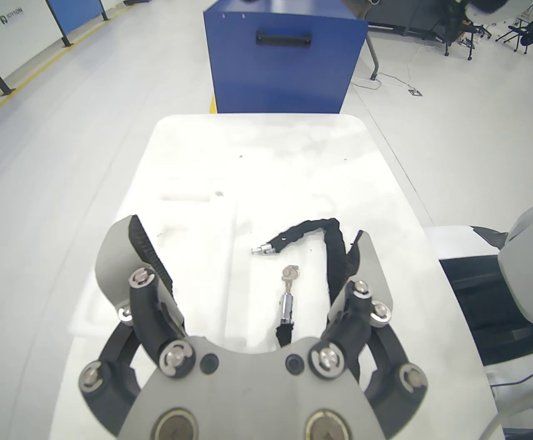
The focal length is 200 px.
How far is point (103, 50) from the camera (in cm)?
245.7
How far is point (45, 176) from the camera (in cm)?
125.6
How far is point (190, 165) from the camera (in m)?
0.465
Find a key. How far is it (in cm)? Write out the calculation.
Pixel: (291, 272)
Opposite edges: (290, 265), (290, 293)
Size in pixels = 293 - 265 = 28 px
Physical size: about 4.4 cm
Distance from the camera = focal length * physical size / size in pixels = 200 * 4.4 / 28 = 31.4 cm
